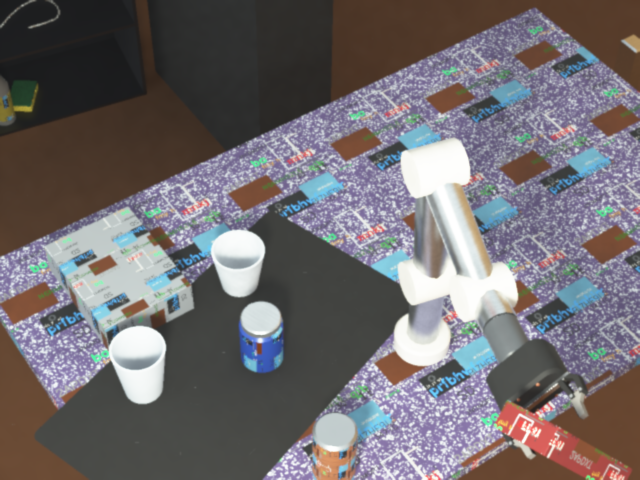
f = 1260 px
Operator: I wonder if the box at (119, 276) is further away from the camera than the can at (334, 447).
Robot: Yes.
Operator: How far off is the cup at (139, 356) from the box at (119, 276) (cm)? Round it. Write numbers in words.
Robot: Fifteen centimetres.
Operator: Farther one, the jar at (261, 337) or pixel (363, 24)?
Robot: Pixel (363, 24).
Operator: Depth estimate for the cup at (139, 356), please. I need it in cm. Round it. Write numbers in words.
Robot: Two hundred two centimetres.
Operator: Tell which is farther away: pixel (154, 388) or pixel (5, 41).
Robot: Pixel (5, 41).
Operator: Please tell me the depth of pixel (589, 463) as seen from the camera. I need it in cm. Round it. Write numbers in words.
Robot: One hundred fifty-nine centimetres.
